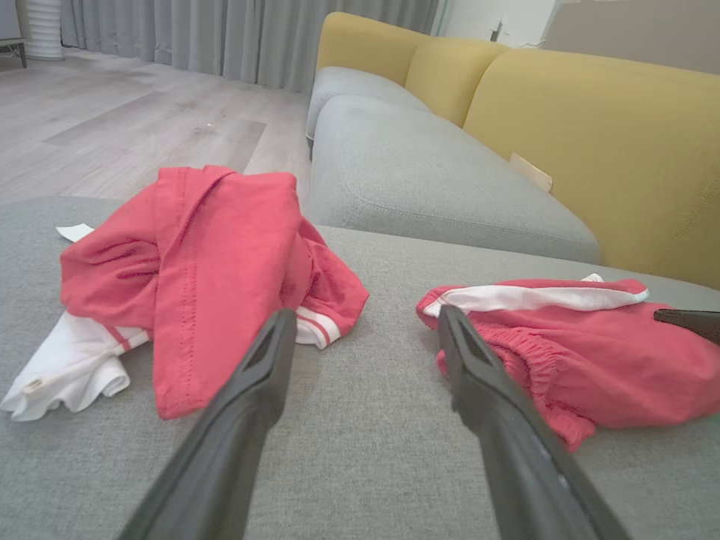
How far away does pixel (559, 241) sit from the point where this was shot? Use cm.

Around 68.9 centimetres.

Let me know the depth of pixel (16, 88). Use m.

Around 1.814 metres.

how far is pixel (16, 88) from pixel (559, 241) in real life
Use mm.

Around 2538 millimetres.

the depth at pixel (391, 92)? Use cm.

Around 190.0 centimetres.

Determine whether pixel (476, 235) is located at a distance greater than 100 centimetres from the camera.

No.

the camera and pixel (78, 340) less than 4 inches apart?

No.

